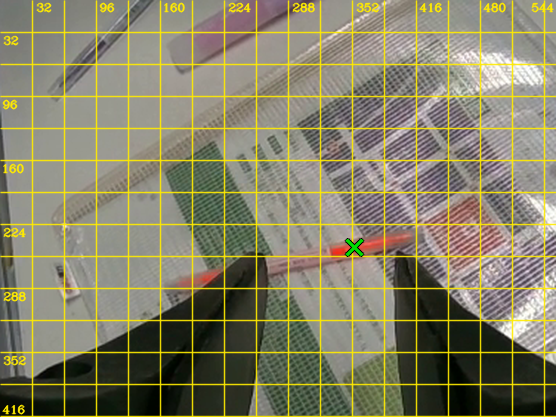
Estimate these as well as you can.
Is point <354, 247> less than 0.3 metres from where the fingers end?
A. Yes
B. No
A.
